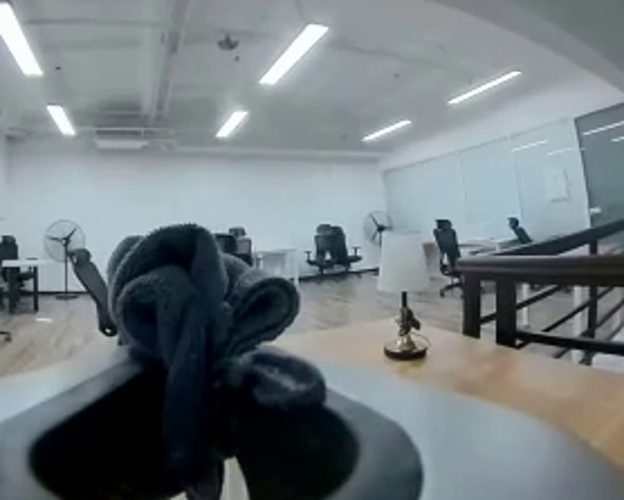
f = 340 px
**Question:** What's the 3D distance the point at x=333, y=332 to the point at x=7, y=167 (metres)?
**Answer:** approximately 6.24 m

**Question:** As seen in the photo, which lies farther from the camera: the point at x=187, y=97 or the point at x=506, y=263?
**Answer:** the point at x=187, y=97

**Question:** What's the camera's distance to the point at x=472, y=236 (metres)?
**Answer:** approximately 5.66 m

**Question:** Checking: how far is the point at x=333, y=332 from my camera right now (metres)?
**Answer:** approximately 1.33 m

